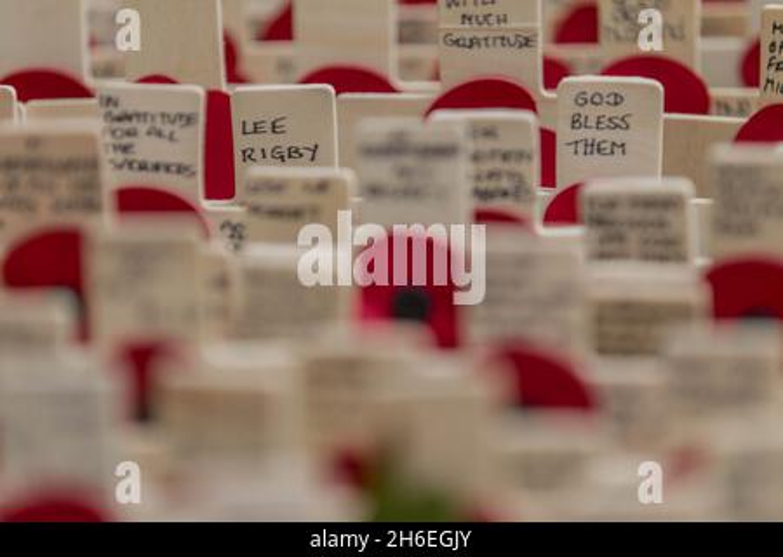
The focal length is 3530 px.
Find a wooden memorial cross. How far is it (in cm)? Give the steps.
Position in the image: (143, 284)
Edge pixels: (138, 343), (150, 218)
Span in pixels = √((150 − 138)² + (343 − 218)²) = 126 px
Actual span ≈ 2.3 cm
Distance from the camera = focal length × actual span / span in pixels = 3530 × 2.3 / 126 = 64.4 cm
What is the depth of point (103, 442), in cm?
60.1
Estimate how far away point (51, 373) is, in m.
0.597
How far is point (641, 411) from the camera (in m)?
0.630
